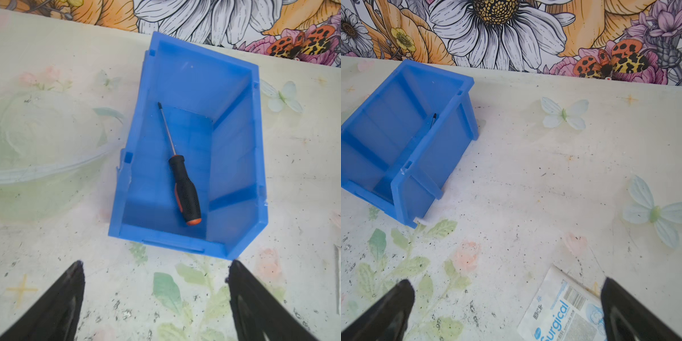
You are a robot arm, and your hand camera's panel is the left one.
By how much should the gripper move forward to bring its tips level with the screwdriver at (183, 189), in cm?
Approximately 17 cm.
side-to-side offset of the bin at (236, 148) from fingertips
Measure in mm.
About 108 mm right, I think.
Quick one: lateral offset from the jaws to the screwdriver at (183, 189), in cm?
Close to 4 cm right.
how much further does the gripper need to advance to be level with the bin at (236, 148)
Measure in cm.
That'd be 18 cm.
